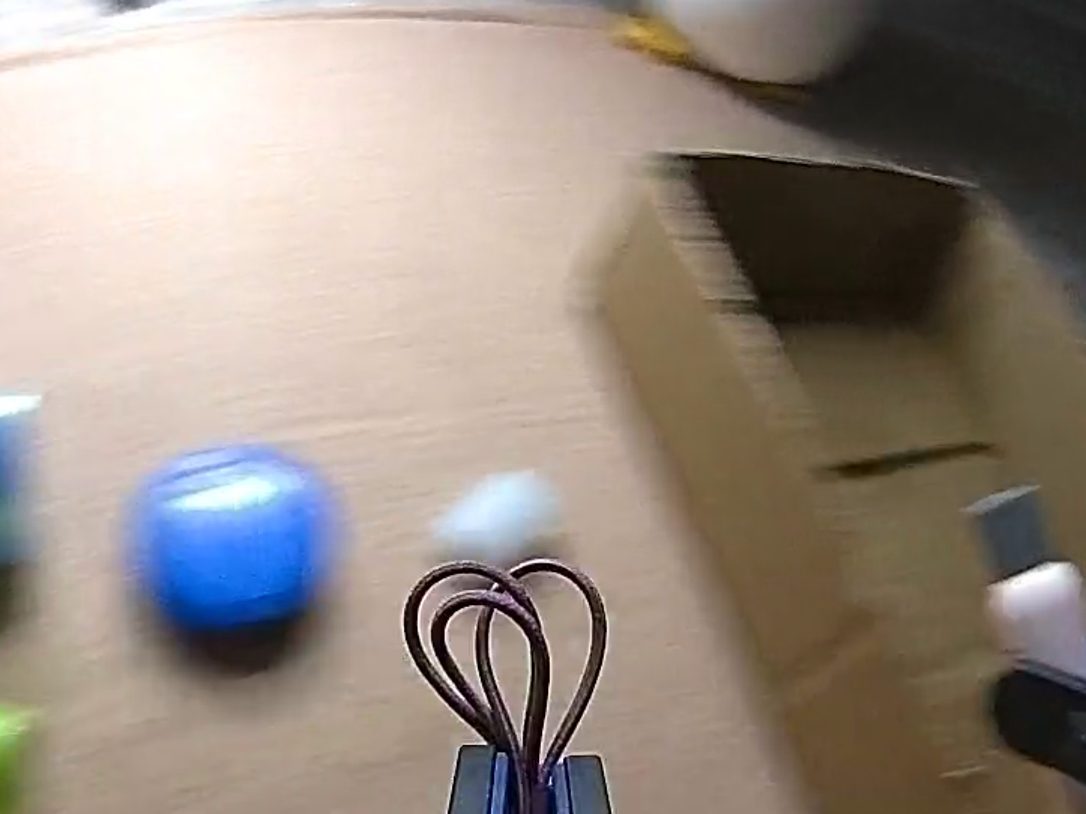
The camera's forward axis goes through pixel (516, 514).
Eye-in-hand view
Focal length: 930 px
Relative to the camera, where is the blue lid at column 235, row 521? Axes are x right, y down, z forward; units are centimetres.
-7.5, 0.1, 23.7
